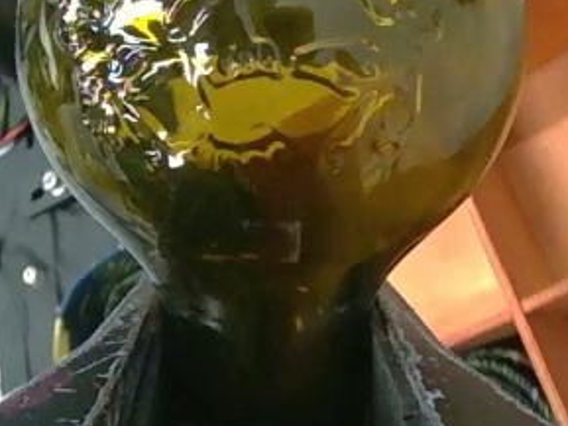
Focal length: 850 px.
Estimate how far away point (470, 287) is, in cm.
29.4
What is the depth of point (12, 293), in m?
0.443
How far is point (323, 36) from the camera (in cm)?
9.5
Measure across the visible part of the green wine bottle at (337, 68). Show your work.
Real size ≈ 6.4 cm
Endpoints: (24, 68), (519, 68)
Size in pixels = 519 − 24 = 495 px
